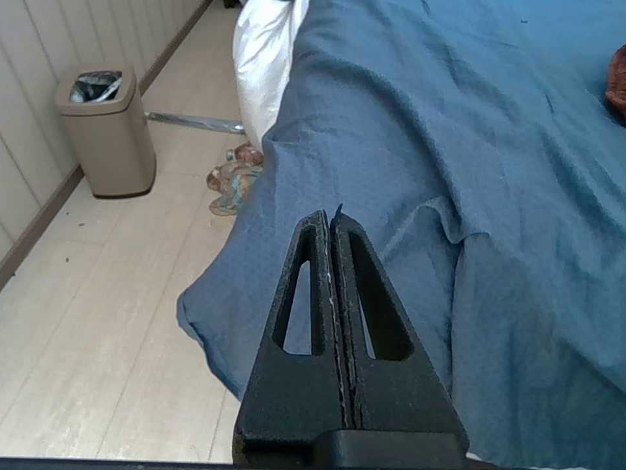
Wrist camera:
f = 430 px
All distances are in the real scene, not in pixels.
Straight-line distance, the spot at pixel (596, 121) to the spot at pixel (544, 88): 6cm.
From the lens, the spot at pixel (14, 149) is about 107cm away.
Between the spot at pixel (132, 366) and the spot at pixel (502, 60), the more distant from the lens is the spot at pixel (132, 366).
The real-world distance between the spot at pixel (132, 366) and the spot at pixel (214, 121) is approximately 98cm.
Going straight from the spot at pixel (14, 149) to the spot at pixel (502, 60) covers 115cm.
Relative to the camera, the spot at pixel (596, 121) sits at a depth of 44cm.
